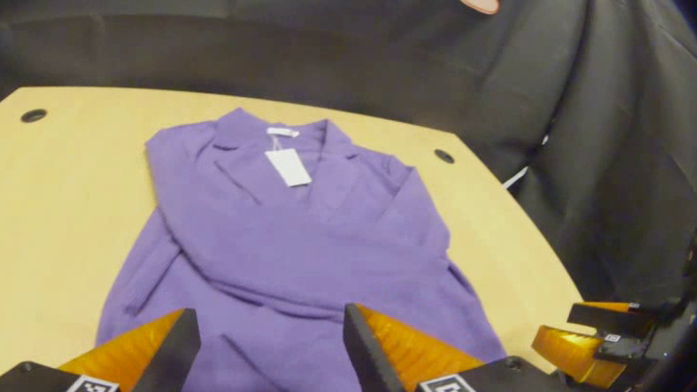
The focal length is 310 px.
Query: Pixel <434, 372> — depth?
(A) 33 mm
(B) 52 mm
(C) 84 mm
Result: (C) 84 mm
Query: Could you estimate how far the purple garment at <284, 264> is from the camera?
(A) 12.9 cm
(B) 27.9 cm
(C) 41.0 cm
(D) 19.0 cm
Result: (B) 27.9 cm
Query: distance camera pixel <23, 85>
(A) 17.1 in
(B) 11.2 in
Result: (A) 17.1 in
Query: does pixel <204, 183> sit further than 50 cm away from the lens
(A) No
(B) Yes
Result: (A) No
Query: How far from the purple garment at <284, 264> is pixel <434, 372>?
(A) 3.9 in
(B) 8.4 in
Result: (B) 8.4 in
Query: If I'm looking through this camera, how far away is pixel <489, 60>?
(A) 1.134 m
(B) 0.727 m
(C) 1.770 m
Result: (B) 0.727 m
